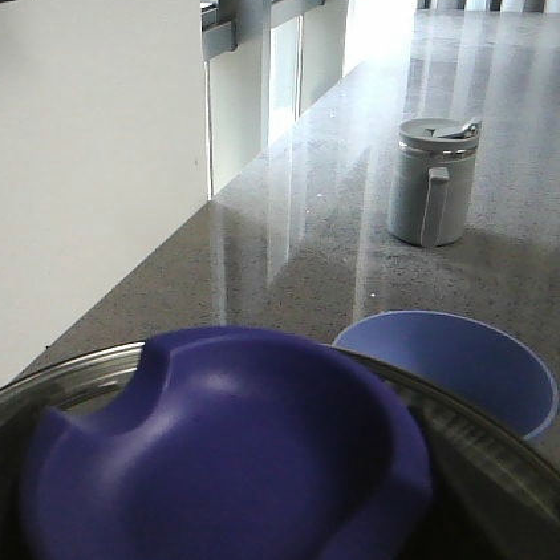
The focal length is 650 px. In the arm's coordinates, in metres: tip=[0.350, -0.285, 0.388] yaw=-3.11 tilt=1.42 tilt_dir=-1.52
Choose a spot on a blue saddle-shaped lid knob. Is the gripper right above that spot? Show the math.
Blue saddle-shaped lid knob: at (254, 473)
Going straight down, the gripper lands at: (218, 447)
Gap right in the picture ~ 0.006 m
Gap up in the picture ~ -0.016 m
Picture right, in the arm's axes = (cos(yaw), sin(yaw)) = (cos(-3.11), sin(-3.11)) = (-1.000, -0.032)
Picture up, in the arm's axes = (-sin(yaw), cos(yaw)) = (0.032, -1.000)
Move = gap right * picture right + gap up * picture up = 0.006 * (-1.000, -0.032) + (-0.016) * (0.032, -1.000) = (-0.007, 0.016) m
Goal = tip + move = (0.350, -0.285) + (-0.007, 0.016) = (0.343, -0.269) m
Distance to move = sqrt((-0.007)**2 + 0.016**2) = 0.017 m
Lined up (within 0.02 m)? 0.017 < 0.02, so yes
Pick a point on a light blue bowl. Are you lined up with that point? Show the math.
Light blue bowl: at (463, 354)
Going straight down, the gripper lands at: (218, 447)
Gap right in the picture ~ 0.175 m
Gap up in the picture ~ 0.320 m
Picture right, in the arm's axes = (cos(yaw), sin(yaw)) = (cos(-3.11), sin(-3.11)) = (-1.000, -0.032)
Picture up, in the arm's axes = (-sin(yaw), cos(yaw)) = (0.032, -1.000)
Move = gap right * picture right + gap up * picture up = 0.175 * (-1.000, -0.032) + 0.320 * (0.032, -1.000) = (-0.165, -0.326) m
Goal = tip + move = (0.350, -0.285) + (-0.165, -0.326) = (0.185, -0.611) m
Distance to move = sqrt((-0.165)**2 + (-0.326)**2) = 0.365 m
Lined up (within 0.02 m)? 0.365 >= 0.02, so no
